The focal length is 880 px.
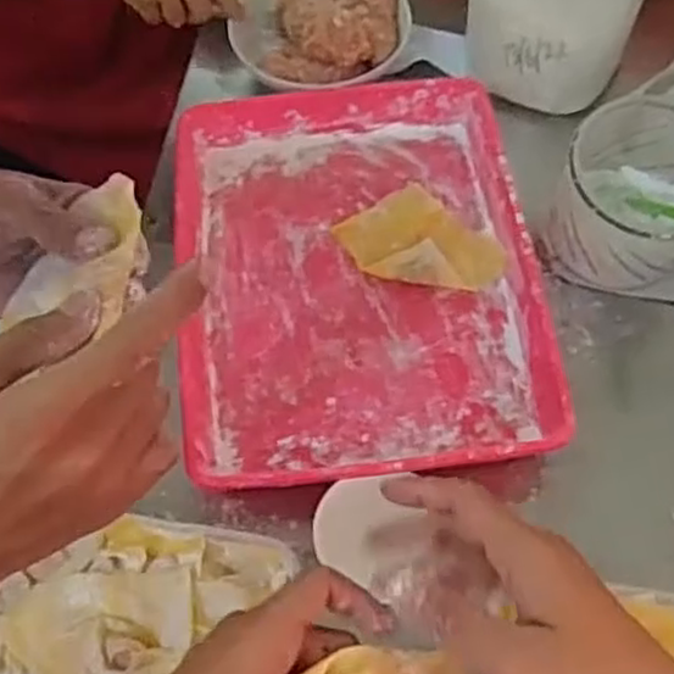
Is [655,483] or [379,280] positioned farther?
[379,280]

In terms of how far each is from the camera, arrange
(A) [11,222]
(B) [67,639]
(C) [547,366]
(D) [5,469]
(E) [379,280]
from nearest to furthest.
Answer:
(D) [5,469] < (A) [11,222] < (B) [67,639] < (C) [547,366] < (E) [379,280]

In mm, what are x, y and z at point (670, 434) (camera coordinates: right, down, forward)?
(252, 74, 670)

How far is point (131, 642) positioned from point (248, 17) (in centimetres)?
58.0

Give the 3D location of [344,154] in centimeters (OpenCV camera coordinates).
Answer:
(0.7, -16.9, 81.0)

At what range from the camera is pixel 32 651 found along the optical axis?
0.536 m

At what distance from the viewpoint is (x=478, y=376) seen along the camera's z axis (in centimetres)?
68.7

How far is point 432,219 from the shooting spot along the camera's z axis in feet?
2.486

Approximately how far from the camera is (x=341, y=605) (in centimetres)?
39.8

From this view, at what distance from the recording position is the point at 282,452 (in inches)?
26.03

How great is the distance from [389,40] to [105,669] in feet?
1.917

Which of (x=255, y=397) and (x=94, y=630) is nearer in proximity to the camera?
(x=94, y=630)

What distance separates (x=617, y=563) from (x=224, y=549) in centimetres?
27.9

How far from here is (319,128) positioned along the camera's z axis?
2.644ft

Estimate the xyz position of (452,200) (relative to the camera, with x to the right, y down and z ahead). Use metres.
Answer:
(0.101, -0.119, 0.767)

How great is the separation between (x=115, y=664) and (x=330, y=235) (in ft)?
1.279

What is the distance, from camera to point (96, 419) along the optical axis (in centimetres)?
35.0

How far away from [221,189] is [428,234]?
0.190 m

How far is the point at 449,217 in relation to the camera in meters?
0.758

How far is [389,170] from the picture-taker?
79.4 cm

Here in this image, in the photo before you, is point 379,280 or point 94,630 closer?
point 94,630

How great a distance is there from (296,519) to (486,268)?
0.862ft

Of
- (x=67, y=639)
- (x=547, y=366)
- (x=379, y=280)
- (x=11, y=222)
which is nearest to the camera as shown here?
(x=11, y=222)
